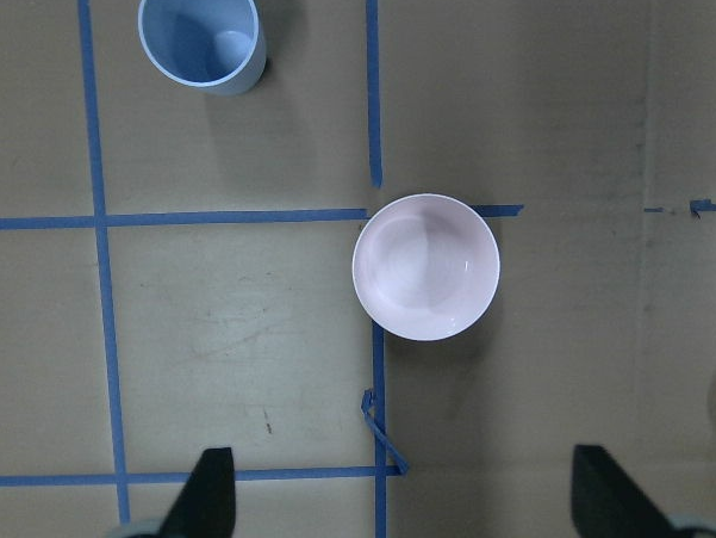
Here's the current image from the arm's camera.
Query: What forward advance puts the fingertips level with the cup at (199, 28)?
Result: 11.9 in
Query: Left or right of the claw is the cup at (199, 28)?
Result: Left
